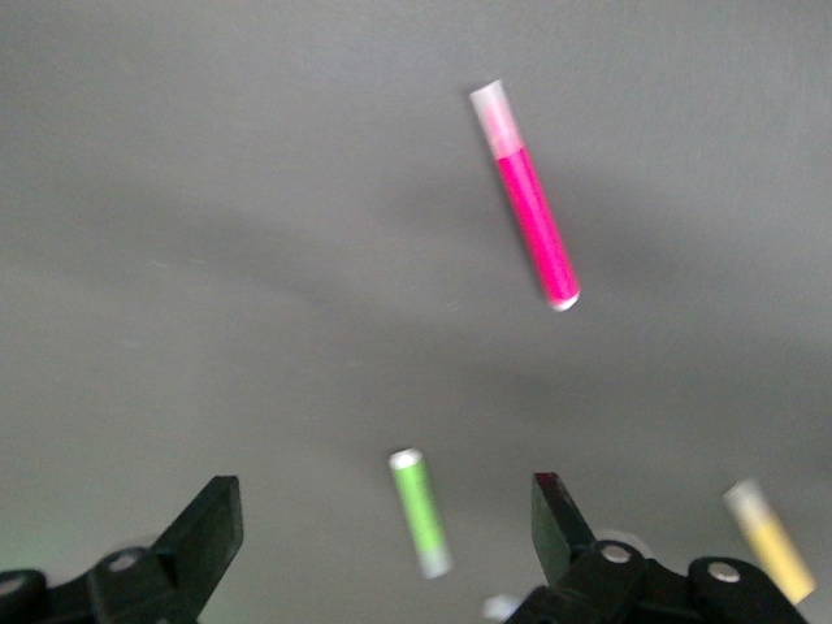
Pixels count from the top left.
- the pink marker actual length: 5 in.
